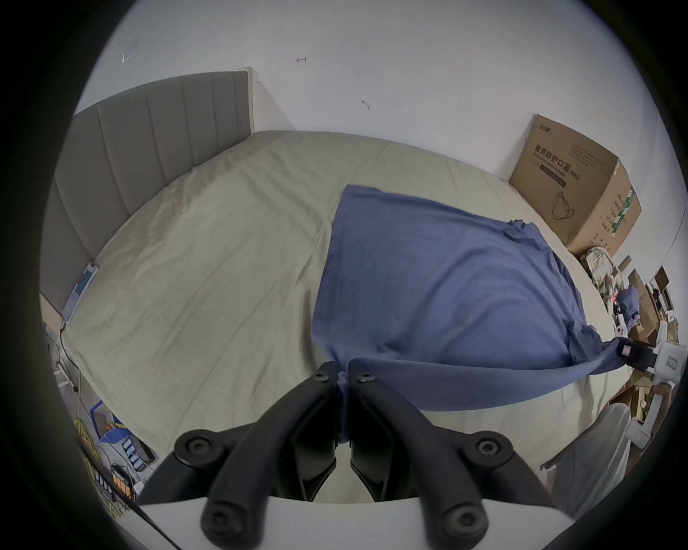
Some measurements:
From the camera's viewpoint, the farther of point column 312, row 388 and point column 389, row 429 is point column 312, row 388.
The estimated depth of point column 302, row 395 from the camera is 0.071 m.
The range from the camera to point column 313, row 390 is 0.075 m.
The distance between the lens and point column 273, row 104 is 0.672 m.
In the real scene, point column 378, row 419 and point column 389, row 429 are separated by 0.007 m, point to point.
